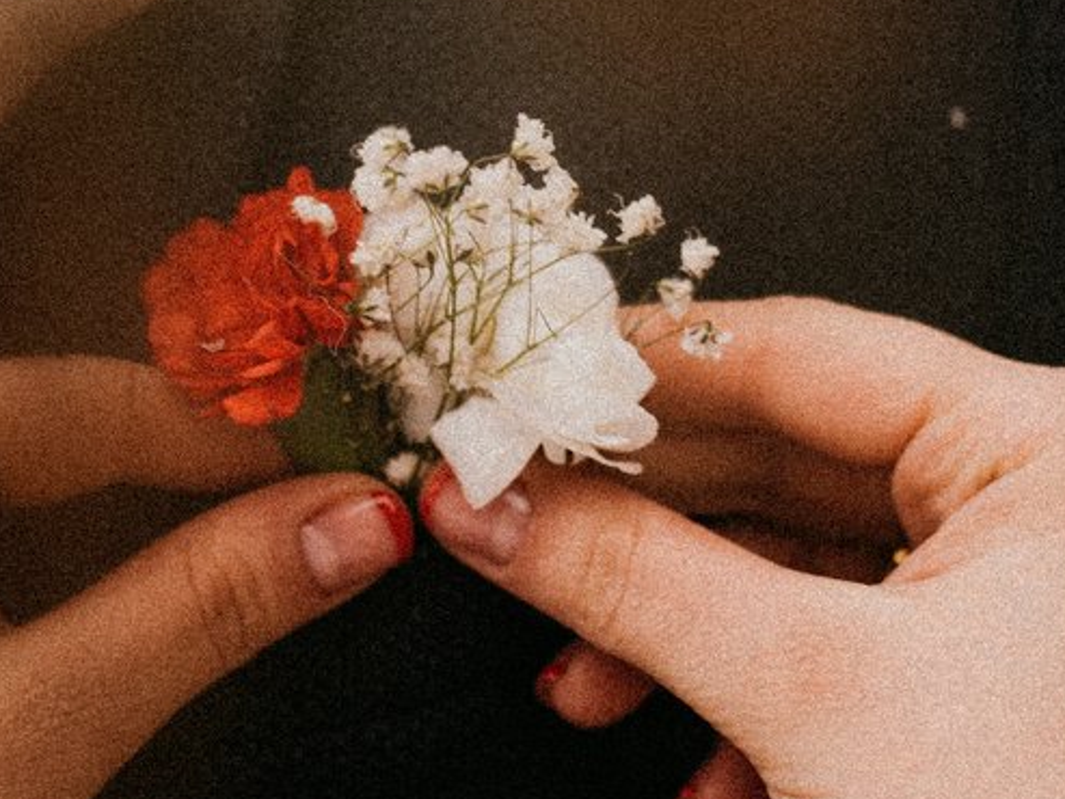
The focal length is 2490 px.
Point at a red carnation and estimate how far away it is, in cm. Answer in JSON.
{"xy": [253, 301], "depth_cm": 29.9}
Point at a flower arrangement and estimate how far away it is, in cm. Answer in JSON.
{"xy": [428, 312], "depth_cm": 30.2}
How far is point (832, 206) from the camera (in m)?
0.34
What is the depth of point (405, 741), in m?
0.33
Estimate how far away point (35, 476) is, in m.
0.30
